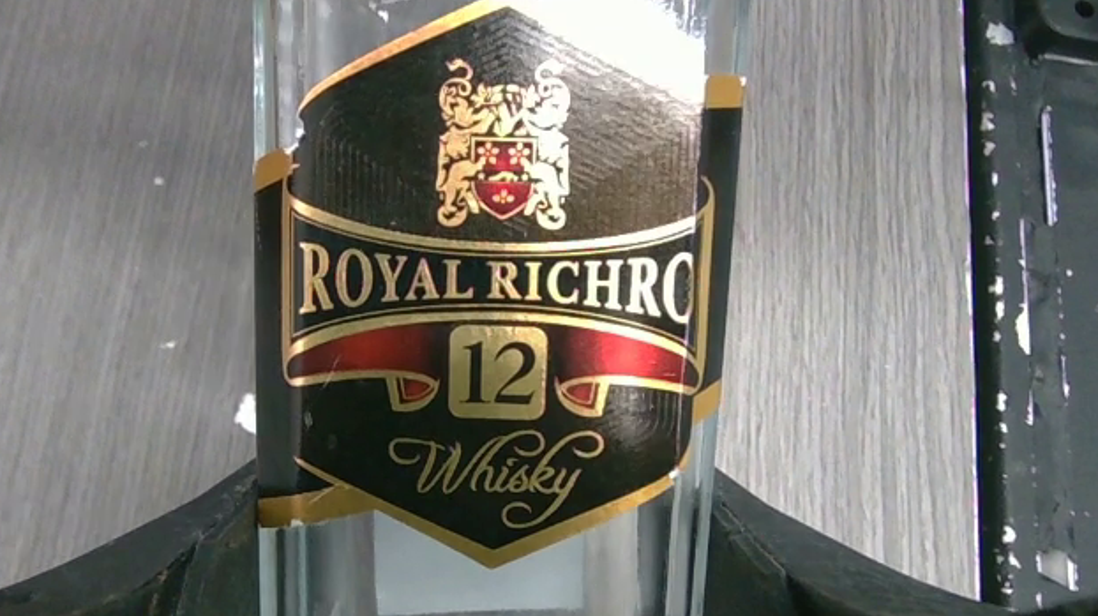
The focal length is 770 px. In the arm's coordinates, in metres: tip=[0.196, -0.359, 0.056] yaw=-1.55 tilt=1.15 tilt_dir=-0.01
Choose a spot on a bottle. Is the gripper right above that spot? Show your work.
Bottle: pixel (498, 87)
Where the gripper would land: (483, 461)
Gap right in the image ≈ -0.002 m
Gap up in the image ≈ 0.032 m
Image right, in the arm's axes = (cos(yaw), sin(yaw)) = (cos(-1.55), sin(-1.55)) = (0.021, -1.000)
Image up, in the arm's axes = (-sin(yaw), cos(yaw)) = (1.000, 0.021)
Move = gap right · image right + gap up · image up = -0.002 · (0.021, -1.000) + 0.032 · (1.000, 0.021) = (0.032, 0.003) m
Target = tip + move = (0.196, -0.359) + (0.032, 0.003) = (0.228, -0.356) m
Length of the move = √(0.032² + 0.003²) = 0.032 m
Lined up (within 0.02 m)? 0.032 ≥ 0.02, so no
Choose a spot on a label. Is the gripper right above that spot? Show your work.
Label: pixel (498, 196)
Where the gripper would land: (483, 461)
Gap right in the image ≈ -0.003 m
Gap up in the image ≈ 0.020 m
Image right, in the arm's axes = (cos(yaw), sin(yaw)) = (cos(-1.55), sin(-1.55)) = (0.021, -1.000)
Image up, in the arm's axes = (-sin(yaw), cos(yaw)) = (1.000, 0.021)
Move = gap right · image right + gap up · image up = -0.003 · (0.021, -1.000) + 0.020 · (1.000, 0.021) = (0.020, 0.003) m
Target = tip + move = (0.196, -0.359) + (0.020, 0.003) = (0.216, -0.356) m
Length of the move = √(0.020² + 0.003²) = 0.02022 m
Lined up (within 0.02 m)? 0.02022 ≥ 0.02, so no
